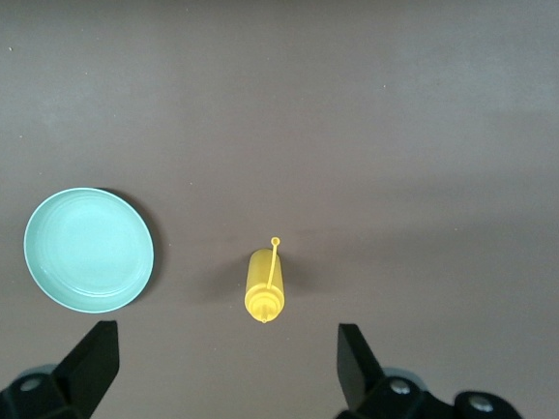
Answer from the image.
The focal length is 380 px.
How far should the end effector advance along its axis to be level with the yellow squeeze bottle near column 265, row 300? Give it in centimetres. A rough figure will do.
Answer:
27 centimetres
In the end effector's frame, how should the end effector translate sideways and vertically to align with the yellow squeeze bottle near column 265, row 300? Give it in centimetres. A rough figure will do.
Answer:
right by 2 centimetres, down by 10 centimetres
